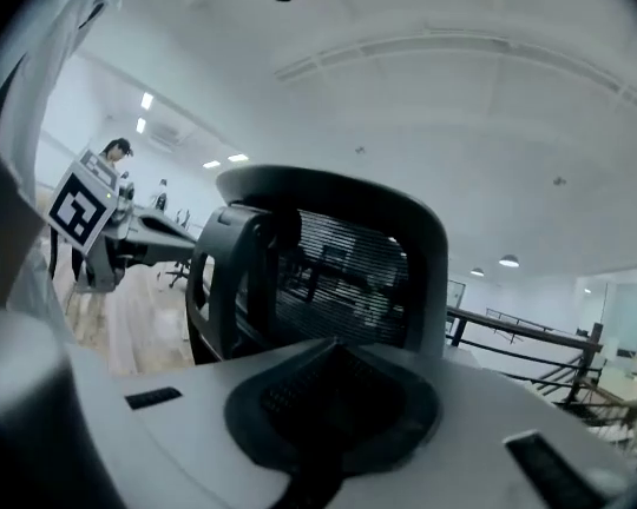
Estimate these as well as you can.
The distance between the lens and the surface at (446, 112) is 5.1 ft.
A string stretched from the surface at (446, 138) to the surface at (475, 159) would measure 2.0 ft.
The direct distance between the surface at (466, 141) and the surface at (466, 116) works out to 1.4 ft.
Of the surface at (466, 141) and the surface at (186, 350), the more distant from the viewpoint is the surface at (466, 141).
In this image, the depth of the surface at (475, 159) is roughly 6.3 ft.
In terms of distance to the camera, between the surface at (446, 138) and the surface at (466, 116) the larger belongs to the surface at (446, 138).
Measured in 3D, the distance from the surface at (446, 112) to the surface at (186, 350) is 12.6 ft.
